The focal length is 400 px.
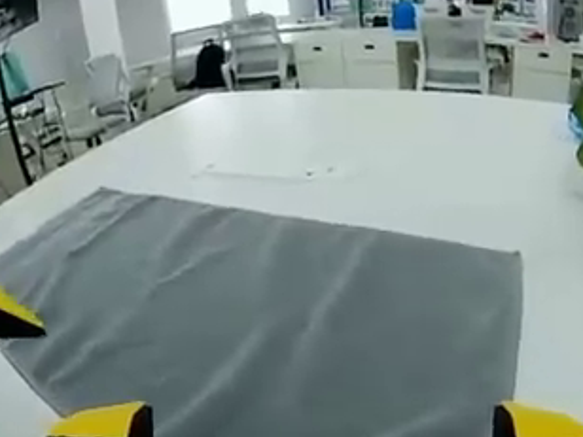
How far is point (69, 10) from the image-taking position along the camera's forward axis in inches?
164.30

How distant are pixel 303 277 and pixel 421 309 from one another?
0.123 metres

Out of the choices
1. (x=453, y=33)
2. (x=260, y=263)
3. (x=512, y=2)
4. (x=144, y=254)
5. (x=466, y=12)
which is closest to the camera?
(x=260, y=263)

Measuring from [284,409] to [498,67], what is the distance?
2737 mm

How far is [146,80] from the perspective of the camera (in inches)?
140.00

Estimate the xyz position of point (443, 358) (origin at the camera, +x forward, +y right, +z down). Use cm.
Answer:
(28.5, 11.9, 11.0)

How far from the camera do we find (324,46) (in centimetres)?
277.5

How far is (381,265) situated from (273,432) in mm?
207

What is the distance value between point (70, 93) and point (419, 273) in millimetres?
5278

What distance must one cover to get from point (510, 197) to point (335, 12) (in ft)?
22.352

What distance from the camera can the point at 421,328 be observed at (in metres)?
0.318

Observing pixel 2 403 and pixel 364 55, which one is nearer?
pixel 2 403

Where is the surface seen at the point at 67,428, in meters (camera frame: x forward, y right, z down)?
(0.079, -0.057, 0.052)

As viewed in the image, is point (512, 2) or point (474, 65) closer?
point (474, 65)

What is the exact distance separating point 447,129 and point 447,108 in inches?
6.29

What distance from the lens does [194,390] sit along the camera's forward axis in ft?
0.961

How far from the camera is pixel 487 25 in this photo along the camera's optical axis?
2310mm

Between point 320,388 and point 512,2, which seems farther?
point 512,2

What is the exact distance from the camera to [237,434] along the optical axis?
0.835 feet

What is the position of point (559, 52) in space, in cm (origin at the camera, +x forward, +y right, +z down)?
(197.6, 168.7, -108.7)

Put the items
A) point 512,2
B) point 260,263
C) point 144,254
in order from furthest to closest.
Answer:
point 512,2 → point 144,254 → point 260,263

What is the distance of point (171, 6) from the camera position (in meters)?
4.998

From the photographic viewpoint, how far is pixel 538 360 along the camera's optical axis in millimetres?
260
